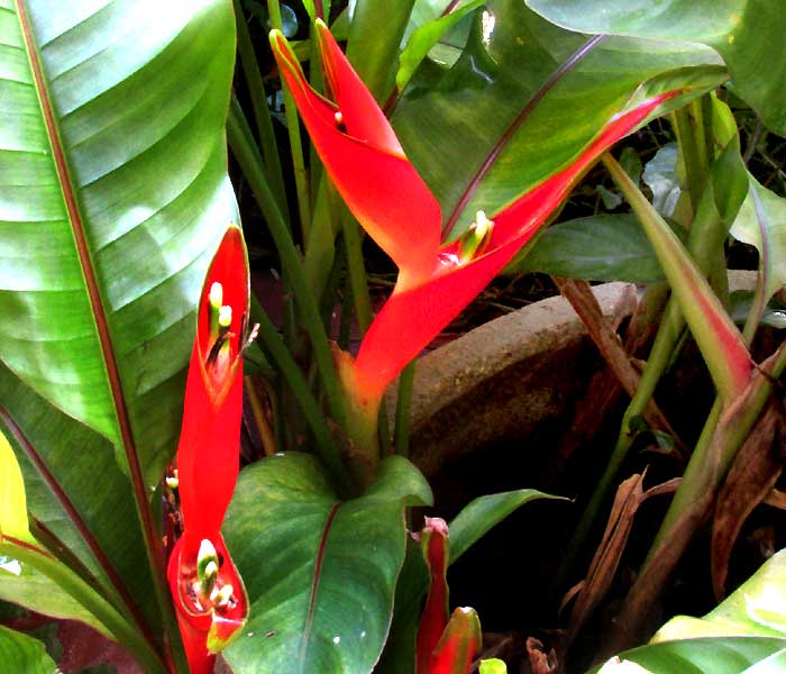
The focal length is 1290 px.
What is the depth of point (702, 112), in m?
0.607
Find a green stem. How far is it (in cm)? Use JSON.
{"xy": [290, 270], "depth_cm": 52.7}
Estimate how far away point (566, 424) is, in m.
0.747
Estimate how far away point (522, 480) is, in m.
0.754
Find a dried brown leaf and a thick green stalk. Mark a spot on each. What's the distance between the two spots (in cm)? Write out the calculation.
Dried brown leaf: at (747, 489), depth: about 58.1 cm
Thick green stalk: at (661, 346), depth: about 62.0 cm
Difference in the image plane: about 7.1 cm
Depth difference = 62.0 - 58.1 = 3.9 cm
Distance = sqrt(difference in the image plane^2 + depth difference^2) = sqrt(7.1^2 + 3.9^2) = 8.1 cm
